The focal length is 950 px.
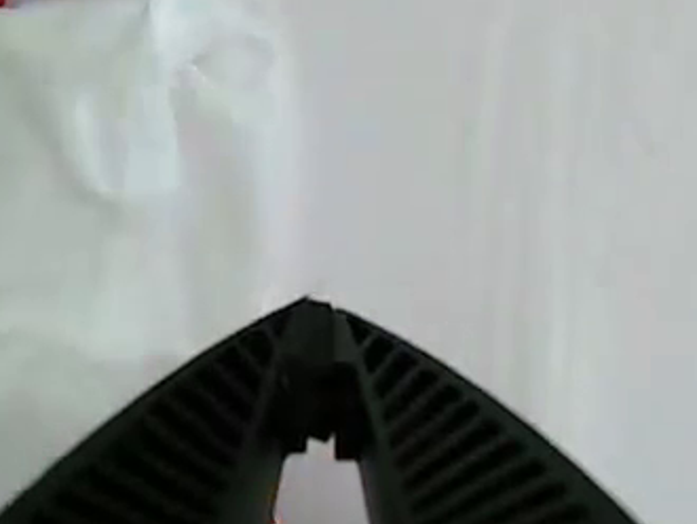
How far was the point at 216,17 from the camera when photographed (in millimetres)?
265

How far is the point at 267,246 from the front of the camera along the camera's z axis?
0.910ft

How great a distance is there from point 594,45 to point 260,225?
106mm

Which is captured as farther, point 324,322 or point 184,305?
point 184,305

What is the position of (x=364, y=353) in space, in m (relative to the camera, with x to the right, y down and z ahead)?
(0.002, 0.011, 0.121)

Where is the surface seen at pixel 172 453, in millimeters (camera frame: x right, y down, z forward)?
(-18, 20, 101)

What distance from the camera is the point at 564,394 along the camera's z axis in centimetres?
27.0

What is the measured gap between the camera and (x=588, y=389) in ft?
0.881

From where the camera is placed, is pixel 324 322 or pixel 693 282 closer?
pixel 324 322

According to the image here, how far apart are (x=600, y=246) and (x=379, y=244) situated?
61mm

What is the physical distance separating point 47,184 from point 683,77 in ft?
0.561

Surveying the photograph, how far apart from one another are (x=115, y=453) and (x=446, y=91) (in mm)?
177

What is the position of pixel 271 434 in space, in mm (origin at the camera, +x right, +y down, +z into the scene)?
(-9, 20, 114)

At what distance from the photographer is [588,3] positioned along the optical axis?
9.64 inches

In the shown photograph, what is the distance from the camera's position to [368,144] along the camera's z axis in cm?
26.5

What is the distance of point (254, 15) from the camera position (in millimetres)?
263

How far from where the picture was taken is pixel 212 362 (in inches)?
4.61

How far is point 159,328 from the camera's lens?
0.278 metres

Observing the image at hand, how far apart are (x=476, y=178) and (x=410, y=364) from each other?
14.9cm

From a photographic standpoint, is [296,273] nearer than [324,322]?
No

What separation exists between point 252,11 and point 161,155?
0.047 metres
